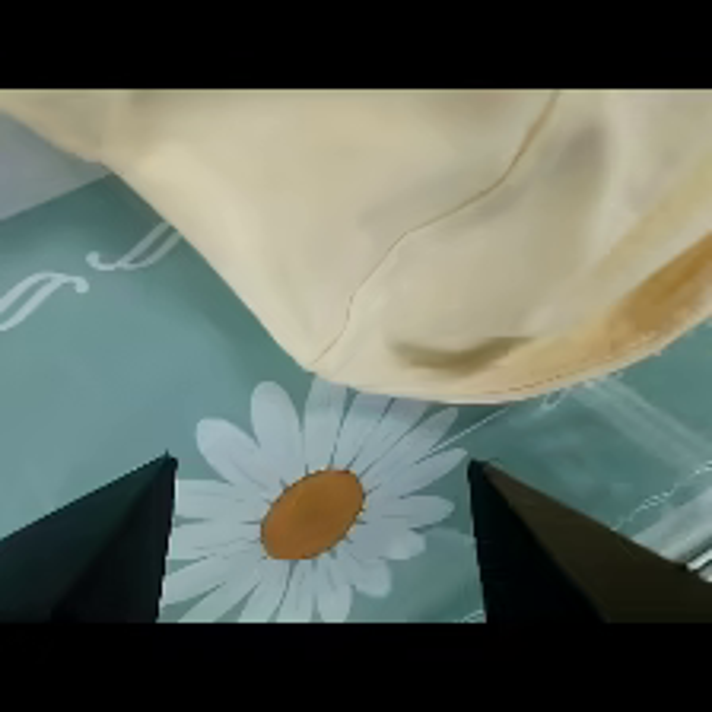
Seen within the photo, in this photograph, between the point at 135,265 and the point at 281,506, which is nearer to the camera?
the point at 135,265

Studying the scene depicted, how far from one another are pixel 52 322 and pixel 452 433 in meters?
0.143

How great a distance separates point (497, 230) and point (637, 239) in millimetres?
63

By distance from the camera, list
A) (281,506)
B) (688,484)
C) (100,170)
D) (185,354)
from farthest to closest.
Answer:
(688,484)
(281,506)
(185,354)
(100,170)

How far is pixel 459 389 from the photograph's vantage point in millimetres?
257

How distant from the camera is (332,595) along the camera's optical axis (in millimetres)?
281

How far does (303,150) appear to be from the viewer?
7.45 inches

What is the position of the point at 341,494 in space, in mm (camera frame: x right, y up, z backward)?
(3, -42, -256)

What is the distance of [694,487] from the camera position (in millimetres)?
380

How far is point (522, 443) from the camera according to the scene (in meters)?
0.291

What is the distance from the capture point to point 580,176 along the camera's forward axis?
0.236m

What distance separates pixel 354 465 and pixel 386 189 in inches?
3.66

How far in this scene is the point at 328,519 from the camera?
25.9cm

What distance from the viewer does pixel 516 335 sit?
0.845 ft

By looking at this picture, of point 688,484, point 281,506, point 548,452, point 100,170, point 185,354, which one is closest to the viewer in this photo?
point 100,170

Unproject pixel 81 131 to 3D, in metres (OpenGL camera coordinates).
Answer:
(-0.054, 0.051, -0.163)

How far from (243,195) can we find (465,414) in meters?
0.120

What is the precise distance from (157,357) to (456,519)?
148mm

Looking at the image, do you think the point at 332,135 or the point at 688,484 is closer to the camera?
the point at 332,135

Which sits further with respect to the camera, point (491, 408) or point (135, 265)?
point (491, 408)

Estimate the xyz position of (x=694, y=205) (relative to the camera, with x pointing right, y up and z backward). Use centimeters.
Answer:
(12.8, 5.7, -26.8)

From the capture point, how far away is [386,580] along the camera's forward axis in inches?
11.51

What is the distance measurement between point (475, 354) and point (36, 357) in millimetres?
138
